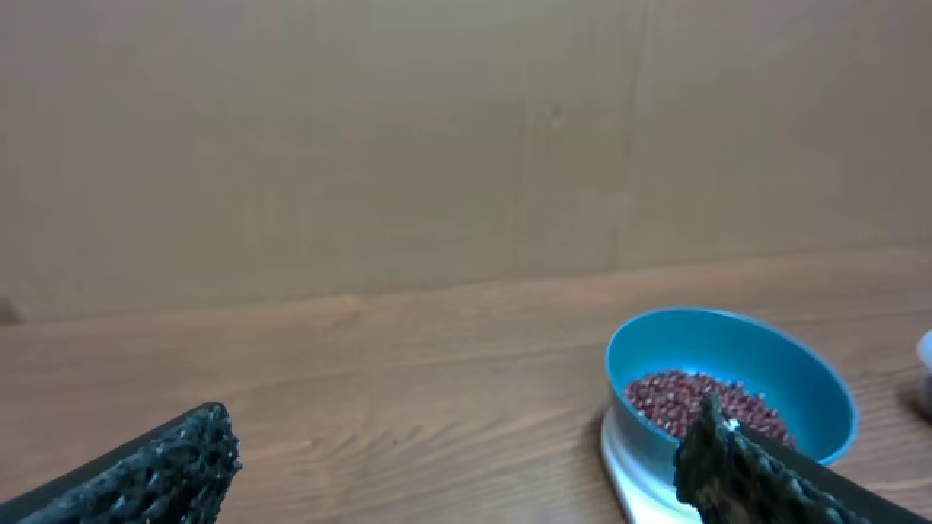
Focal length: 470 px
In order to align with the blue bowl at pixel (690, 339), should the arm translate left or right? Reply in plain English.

Horizontally, the blue bowl at pixel (690, 339) is offset from the gripper to the right.

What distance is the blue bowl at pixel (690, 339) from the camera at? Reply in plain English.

The z-distance from the camera to the blue bowl at pixel (690, 339) is 0.426 meters.

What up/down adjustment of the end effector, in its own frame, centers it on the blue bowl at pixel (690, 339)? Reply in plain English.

In the gripper's frame, the vertical correction needed to align with the blue bowl at pixel (690, 339) is 0.177 meters down.

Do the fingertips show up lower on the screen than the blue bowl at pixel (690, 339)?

Yes.

